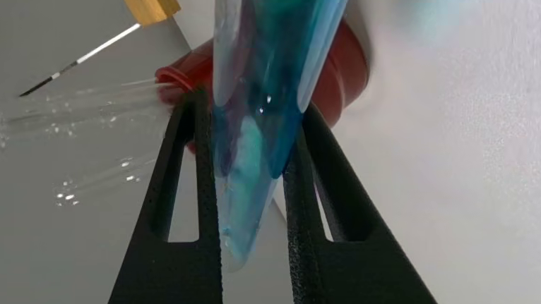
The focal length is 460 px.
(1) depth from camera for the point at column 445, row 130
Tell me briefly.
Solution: Around 23.9 cm.
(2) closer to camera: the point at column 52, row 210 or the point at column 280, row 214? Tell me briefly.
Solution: The point at column 52, row 210, I think.
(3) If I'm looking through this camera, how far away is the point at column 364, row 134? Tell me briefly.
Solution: Approximately 29.4 cm.
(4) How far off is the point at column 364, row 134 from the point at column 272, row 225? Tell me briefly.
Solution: About 24.6 cm apart.
